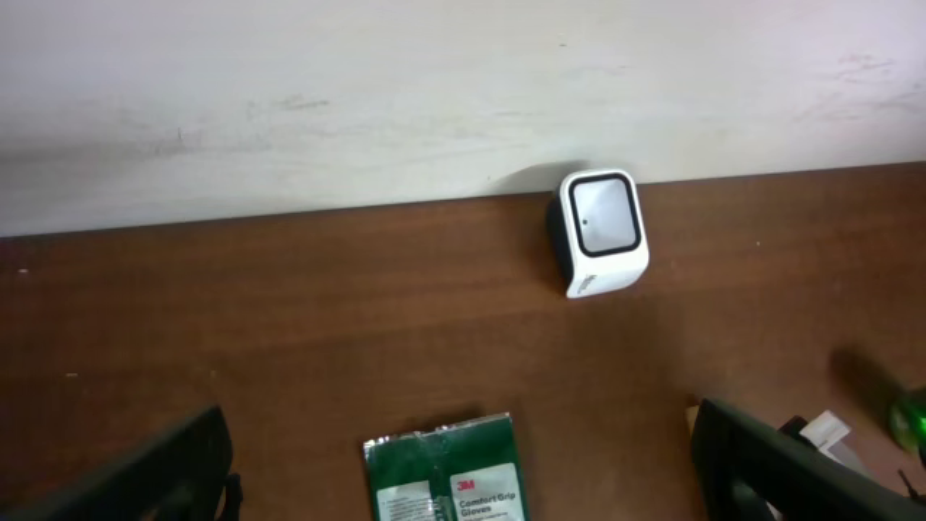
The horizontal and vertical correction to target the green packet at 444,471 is 2.0 centimeters left and 29.6 centimeters down.
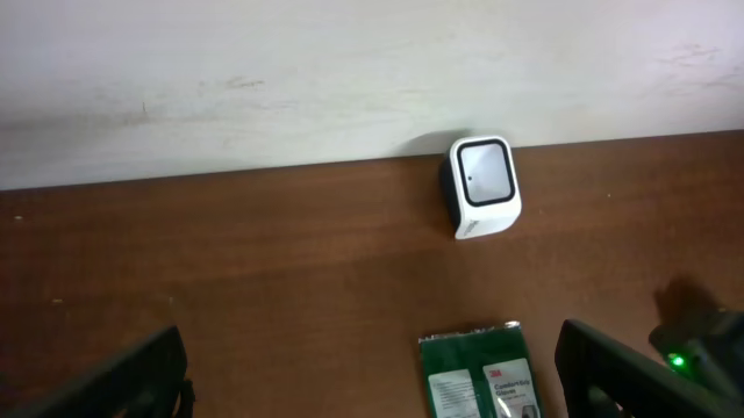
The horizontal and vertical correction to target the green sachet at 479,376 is 13.0 centimeters right and 31.8 centimeters down.
